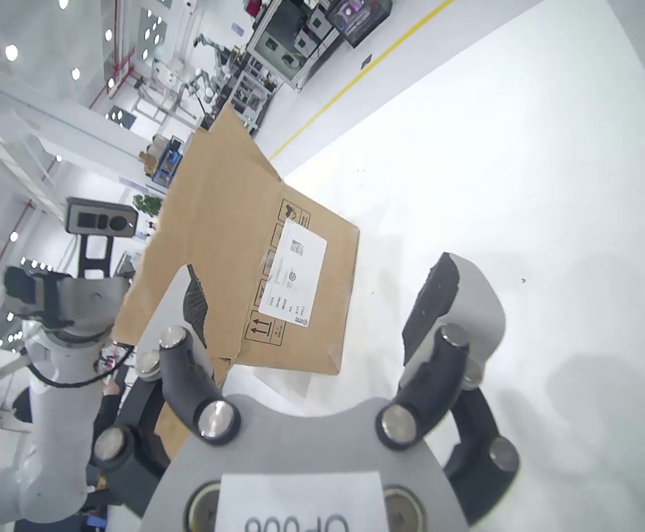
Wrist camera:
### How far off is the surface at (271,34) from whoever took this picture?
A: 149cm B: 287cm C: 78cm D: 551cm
B

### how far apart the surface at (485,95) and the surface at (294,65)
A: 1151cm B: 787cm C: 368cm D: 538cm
C

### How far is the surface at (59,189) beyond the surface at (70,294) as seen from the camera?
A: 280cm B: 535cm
B

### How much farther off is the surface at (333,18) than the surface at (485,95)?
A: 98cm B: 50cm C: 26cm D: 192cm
D

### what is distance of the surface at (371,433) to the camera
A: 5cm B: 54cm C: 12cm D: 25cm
A

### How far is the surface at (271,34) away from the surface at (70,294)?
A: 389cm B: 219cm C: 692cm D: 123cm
A

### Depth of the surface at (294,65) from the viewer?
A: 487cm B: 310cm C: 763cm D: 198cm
B

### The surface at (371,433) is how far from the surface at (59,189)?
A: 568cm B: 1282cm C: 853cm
C

